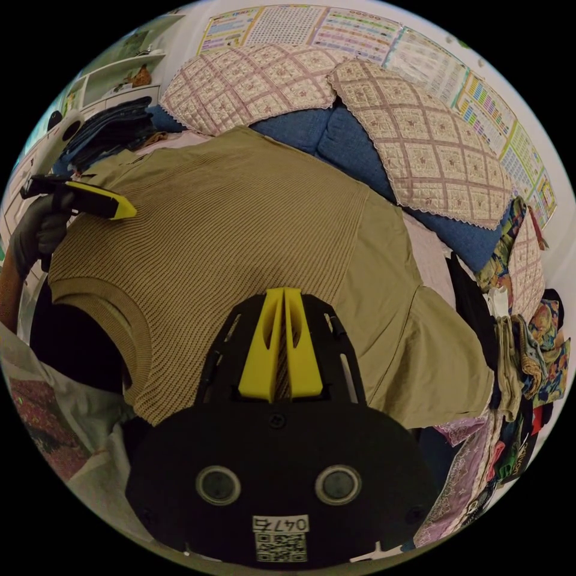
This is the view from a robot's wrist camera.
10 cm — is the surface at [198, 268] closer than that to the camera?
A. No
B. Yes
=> A.
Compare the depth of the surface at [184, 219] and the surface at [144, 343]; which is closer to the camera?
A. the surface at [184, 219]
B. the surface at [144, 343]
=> B.
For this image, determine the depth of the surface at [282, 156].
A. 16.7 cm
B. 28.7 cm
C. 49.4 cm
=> C.
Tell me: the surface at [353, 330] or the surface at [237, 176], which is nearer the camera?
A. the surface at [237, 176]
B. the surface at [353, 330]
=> B.
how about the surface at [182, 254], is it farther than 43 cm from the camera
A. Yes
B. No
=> B.
